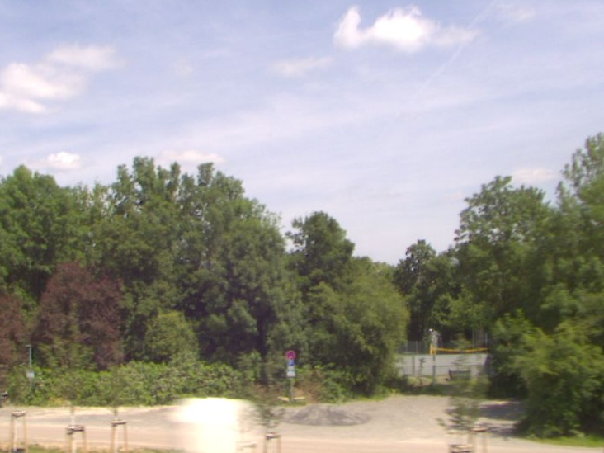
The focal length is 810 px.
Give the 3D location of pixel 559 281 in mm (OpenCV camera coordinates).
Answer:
(14291, 3080, 47120)

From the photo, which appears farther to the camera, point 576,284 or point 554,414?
point 576,284

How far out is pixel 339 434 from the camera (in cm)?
4052

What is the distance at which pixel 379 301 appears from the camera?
200 feet

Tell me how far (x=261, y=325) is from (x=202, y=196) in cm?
1772

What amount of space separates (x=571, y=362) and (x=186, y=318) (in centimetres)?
3861

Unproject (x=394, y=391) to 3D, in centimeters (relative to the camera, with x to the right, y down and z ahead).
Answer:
(733, 1270, 6479)

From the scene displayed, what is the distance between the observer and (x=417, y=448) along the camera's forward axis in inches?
1426

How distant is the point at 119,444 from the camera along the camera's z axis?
36.2 m

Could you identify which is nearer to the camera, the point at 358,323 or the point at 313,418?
the point at 313,418

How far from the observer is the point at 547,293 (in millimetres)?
49184

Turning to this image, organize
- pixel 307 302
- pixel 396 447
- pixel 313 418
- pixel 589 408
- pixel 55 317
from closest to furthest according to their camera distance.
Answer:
pixel 396 447, pixel 589 408, pixel 313 418, pixel 55 317, pixel 307 302

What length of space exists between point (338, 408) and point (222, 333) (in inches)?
584

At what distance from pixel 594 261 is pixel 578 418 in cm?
1039

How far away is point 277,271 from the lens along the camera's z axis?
196ft

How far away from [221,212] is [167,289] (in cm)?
883

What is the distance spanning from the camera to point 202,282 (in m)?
65.6

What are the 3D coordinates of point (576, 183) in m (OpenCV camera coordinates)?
(18.54, -2.61, 58.46)

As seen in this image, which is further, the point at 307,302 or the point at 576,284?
the point at 307,302

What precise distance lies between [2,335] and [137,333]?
10.0 m

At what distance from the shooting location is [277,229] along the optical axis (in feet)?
201

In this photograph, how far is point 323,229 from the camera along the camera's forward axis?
214 feet

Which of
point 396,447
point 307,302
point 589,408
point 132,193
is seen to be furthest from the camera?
point 132,193
